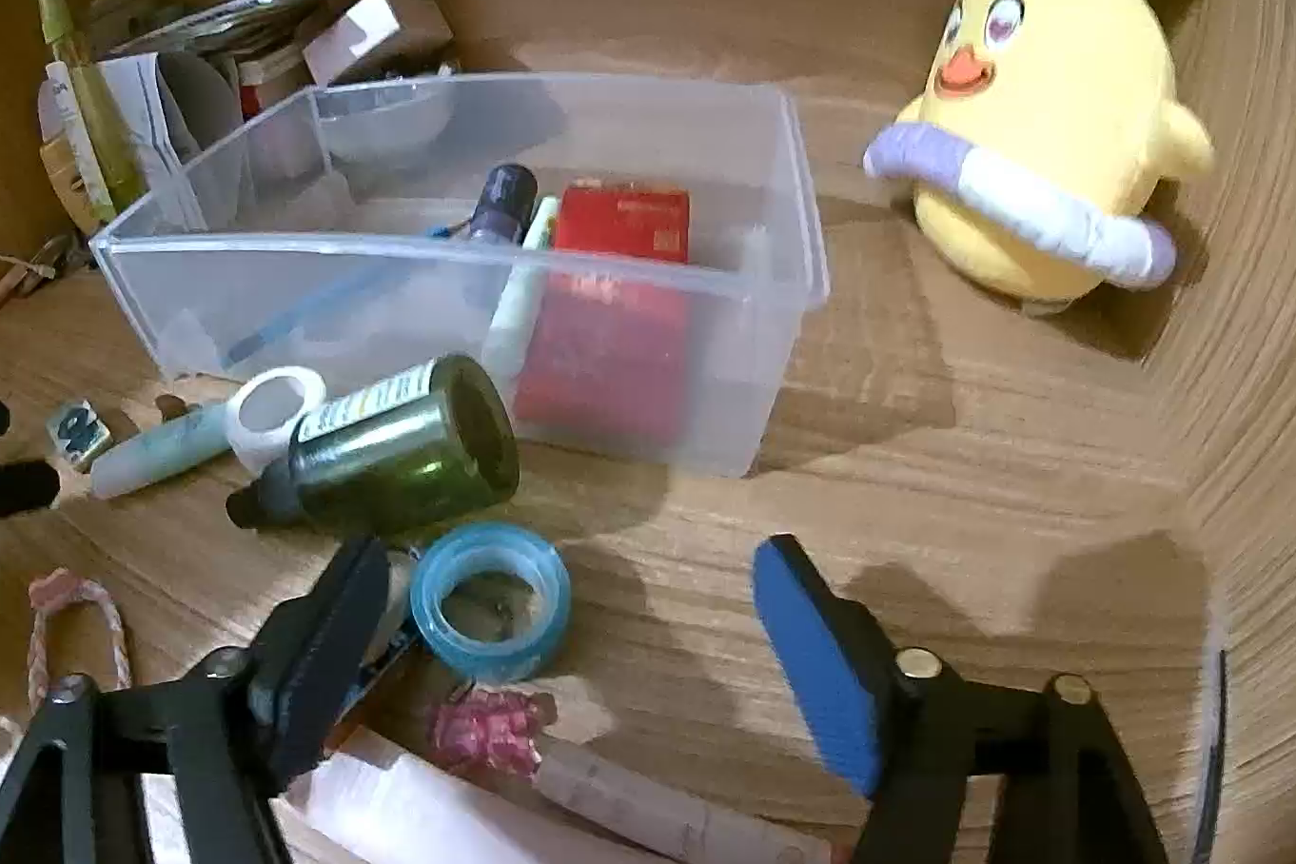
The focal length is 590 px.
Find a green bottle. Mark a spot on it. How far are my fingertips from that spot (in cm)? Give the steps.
Where the fingertips would meet: pixel (570, 557), depth ≈ 12.9 cm
Green bottle: pixel (422, 447), depth ≈ 13.9 cm
Ahead = object depth − fingertip depth = 13.9 − 12.9 = 1.0 cm
Right of the fingertips ≈ -3.6 cm
Down from the fingertips ≈ -2.4 cm
Straight-line distance = √(ahead² + right² + down²) = √(1.0² + (-3.6)² + (-2.4)²) = 4.4 cm
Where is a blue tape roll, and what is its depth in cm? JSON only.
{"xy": [480, 546], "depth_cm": 14.6}
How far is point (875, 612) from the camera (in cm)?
14.0
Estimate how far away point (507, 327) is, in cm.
15.4
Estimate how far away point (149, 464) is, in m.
0.179
